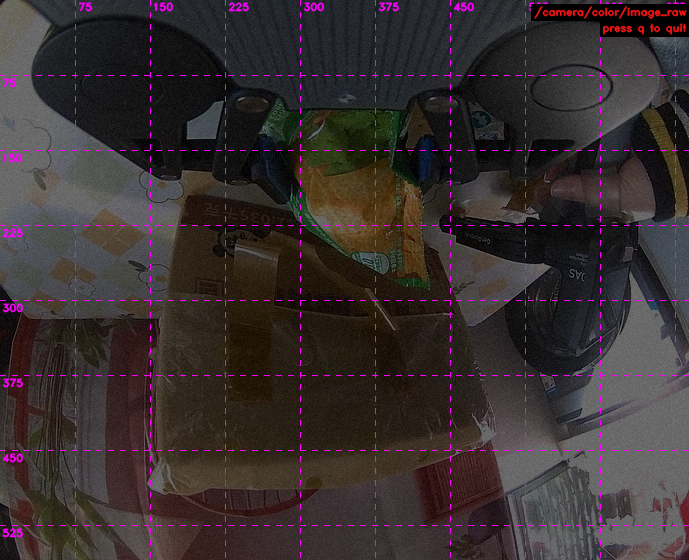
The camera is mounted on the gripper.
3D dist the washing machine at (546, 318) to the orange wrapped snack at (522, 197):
36.3 inches
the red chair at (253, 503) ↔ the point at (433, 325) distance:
19.3 inches
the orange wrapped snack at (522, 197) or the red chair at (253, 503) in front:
The orange wrapped snack
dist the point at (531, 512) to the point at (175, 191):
62.8 inches
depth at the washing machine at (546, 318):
39.9 inches
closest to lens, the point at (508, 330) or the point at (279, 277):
The point at (279, 277)
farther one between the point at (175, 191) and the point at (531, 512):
The point at (531, 512)
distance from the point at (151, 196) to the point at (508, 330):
44.9 inches
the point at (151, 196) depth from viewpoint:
9.3 inches
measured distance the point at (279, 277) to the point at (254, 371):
3.1 inches
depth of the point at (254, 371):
7.4 inches
